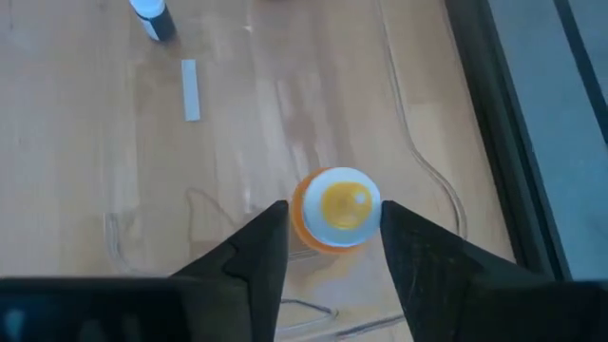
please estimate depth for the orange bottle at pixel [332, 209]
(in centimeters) about 10.2 centimeters
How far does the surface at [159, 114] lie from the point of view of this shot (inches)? about 7.4 inches
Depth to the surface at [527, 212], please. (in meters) about 0.193 meters
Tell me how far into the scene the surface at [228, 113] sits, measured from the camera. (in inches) about 7.6 inches
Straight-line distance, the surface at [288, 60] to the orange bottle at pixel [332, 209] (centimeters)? about 13.5 centimeters
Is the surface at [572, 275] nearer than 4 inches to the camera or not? no
